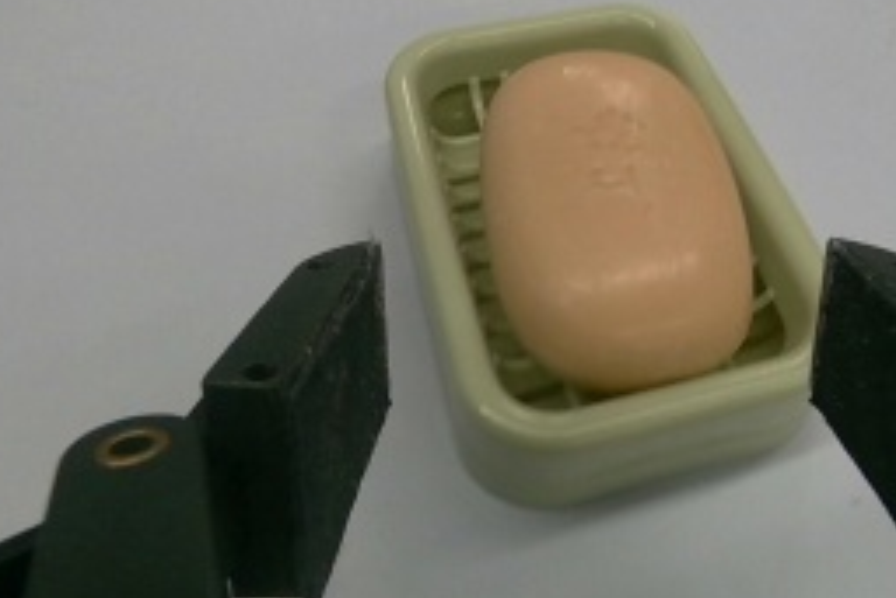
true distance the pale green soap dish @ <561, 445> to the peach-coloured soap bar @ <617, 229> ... 1.8 inches
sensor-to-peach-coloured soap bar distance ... 6.3 inches
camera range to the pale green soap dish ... 5.8 inches
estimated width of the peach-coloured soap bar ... 2.2 inches
